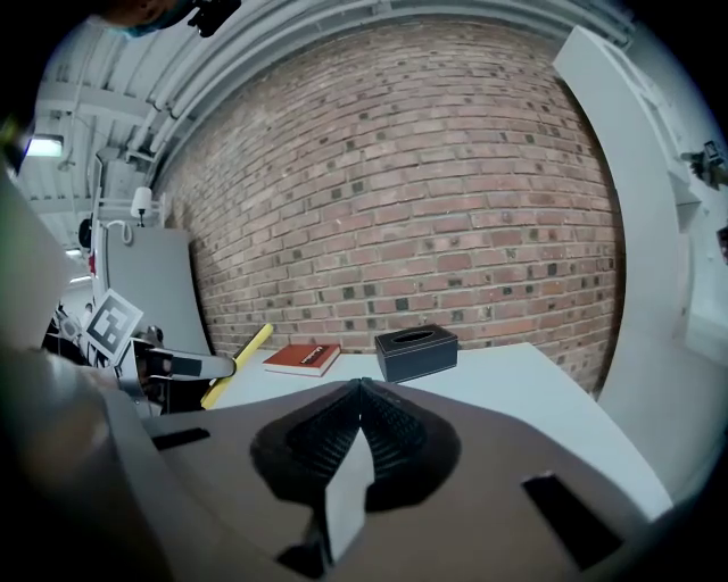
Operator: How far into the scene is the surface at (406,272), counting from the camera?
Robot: Approximately 52.7 centimetres.
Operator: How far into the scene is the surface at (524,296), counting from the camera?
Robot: Approximately 43.4 centimetres.
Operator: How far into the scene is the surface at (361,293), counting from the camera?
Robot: Approximately 57.7 centimetres.
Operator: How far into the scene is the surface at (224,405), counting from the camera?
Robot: Approximately 35.3 centimetres.
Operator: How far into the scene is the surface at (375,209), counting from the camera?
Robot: Approximately 51.7 centimetres.
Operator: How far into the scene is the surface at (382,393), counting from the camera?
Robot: Approximately 8.8 centimetres.
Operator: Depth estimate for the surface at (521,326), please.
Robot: Approximately 44.9 centimetres.
